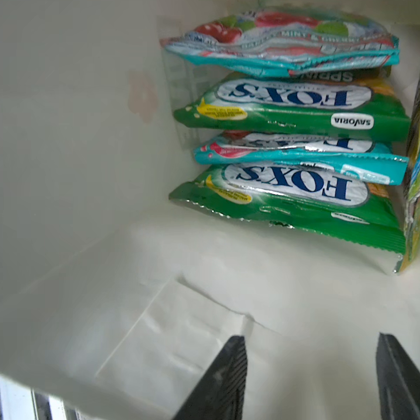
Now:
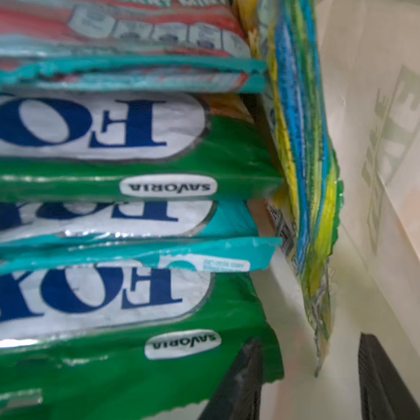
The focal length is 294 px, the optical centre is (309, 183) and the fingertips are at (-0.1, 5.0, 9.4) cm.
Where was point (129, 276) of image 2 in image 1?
[326, 183]
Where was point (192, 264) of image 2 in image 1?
[357, 173]
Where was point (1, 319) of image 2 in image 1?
[278, 184]
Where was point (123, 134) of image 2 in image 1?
[333, 102]
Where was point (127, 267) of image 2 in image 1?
[326, 179]
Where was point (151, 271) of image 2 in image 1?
[336, 182]
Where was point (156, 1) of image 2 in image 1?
[352, 40]
